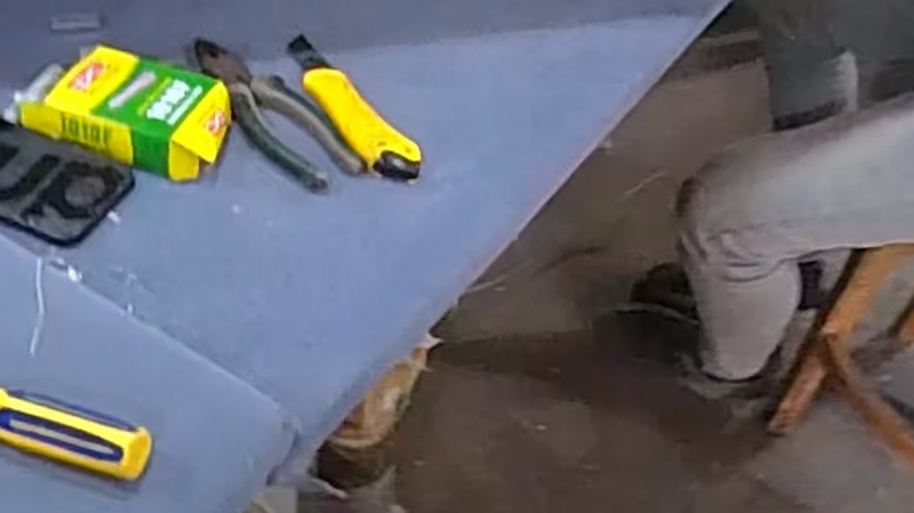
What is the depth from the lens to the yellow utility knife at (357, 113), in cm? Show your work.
Edges: (288, 50), (417, 178)
True span parallel to the image plane ≈ 13.9 cm
Span in the image = √((417 - 288)² + (178 - 50)²) = 182 px
Focal length ≈ 990 px
Distance = focal length × true span / span in the image = 990 × 13.9 / 182 = 75.6 cm
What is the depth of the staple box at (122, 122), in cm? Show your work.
Edges: (21, 97), (214, 166)
True span parallel to the image plane ≈ 15.1 cm
Span in the image = √((214 - 21)² + (166 - 97)²) = 205 px
Distance = focal length × true span / span in the image = 990 × 15.1 / 205 = 72.9 cm
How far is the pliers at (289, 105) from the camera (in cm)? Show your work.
Edges: (191, 45), (330, 186)
True span parallel to the image plane ≈ 14.9 cm
Span in the image = √((330 - 191)² + (186 - 45)²) = 198 px
Distance = focal length × true span / span in the image = 990 × 14.9 / 198 = 74.5 cm
